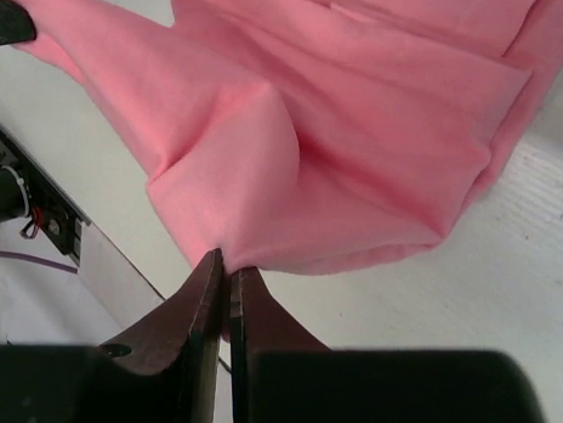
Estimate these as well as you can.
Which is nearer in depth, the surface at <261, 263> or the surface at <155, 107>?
The surface at <261, 263>, by the look of it.
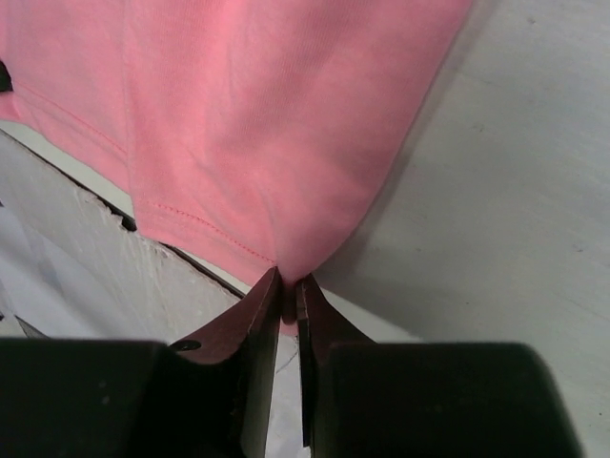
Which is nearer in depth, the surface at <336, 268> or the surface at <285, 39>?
The surface at <285, 39>, by the look of it.
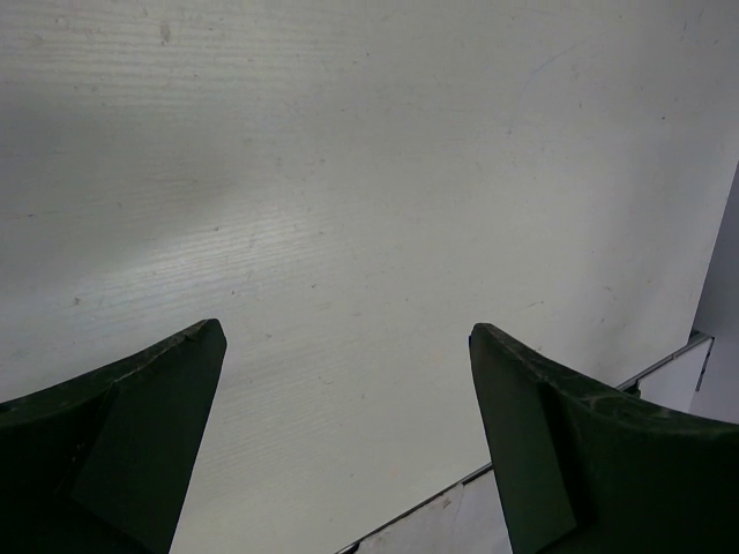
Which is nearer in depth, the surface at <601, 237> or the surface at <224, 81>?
The surface at <224, 81>, by the look of it.
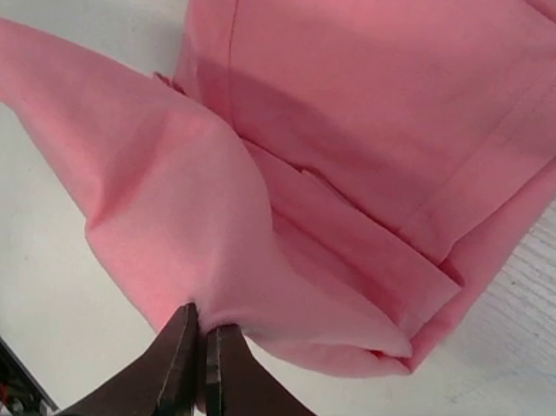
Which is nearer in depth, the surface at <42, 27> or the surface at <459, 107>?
The surface at <459, 107>, by the look of it.
